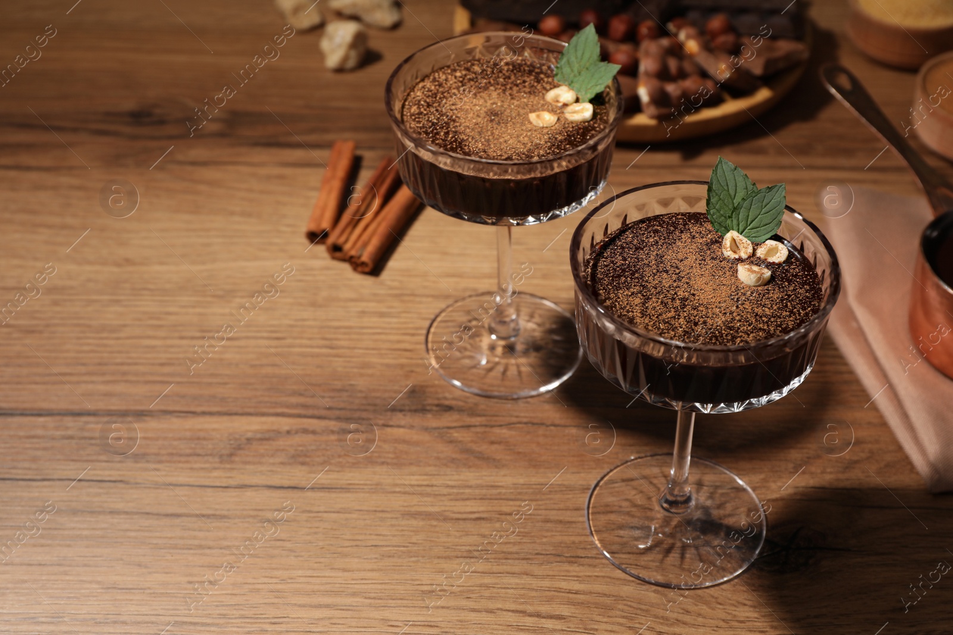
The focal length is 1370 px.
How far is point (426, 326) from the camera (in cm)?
65.1
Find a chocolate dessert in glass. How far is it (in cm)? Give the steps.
Position in the image: (692, 362)
Edge pixels: (673, 587), (707, 183)
Span in the image = sqrt((707 - 673)^2 + (587 - 183)^2) = 405 px
Actual span ≈ 15.1 cm
Distance = focal length * actual span / span in the image = 1370 * 15.1 / 405 = 51.1 cm
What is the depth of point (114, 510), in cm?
56.8
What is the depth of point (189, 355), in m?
0.630
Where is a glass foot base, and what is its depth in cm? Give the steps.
Position in the image: (674, 534)
Edge pixels: (586, 509), (763, 538)
Span in the image = sqrt((763 - 586)^2 + (538 - 509)^2) = 179 px
Actual span ≈ 7.4 cm
Distance = focal length * actual span / span in the image = 1370 * 7.4 / 179 = 56.6 cm
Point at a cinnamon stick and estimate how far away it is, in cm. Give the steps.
Position in the image: (331, 191)
Edge pixels: (314, 242), (347, 141)
Span in the image = sqrt((347 - 314)^2 + (242 - 141)^2) = 106 px
Actual span ≈ 5.4 cm
Distance = focal length * actual span / span in the image = 1370 * 5.4 / 106 = 69.8 cm
